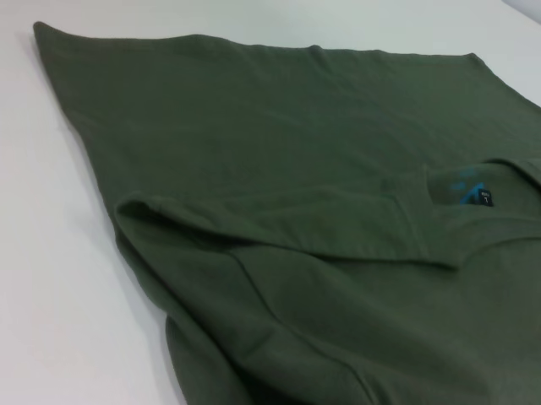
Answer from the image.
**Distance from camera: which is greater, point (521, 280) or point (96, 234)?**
point (521, 280)

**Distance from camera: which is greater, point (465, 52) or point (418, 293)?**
point (465, 52)

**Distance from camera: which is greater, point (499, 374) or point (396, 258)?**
point (396, 258)

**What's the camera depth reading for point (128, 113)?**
around 14.0 inches

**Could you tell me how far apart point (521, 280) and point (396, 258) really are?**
around 3.3 inches

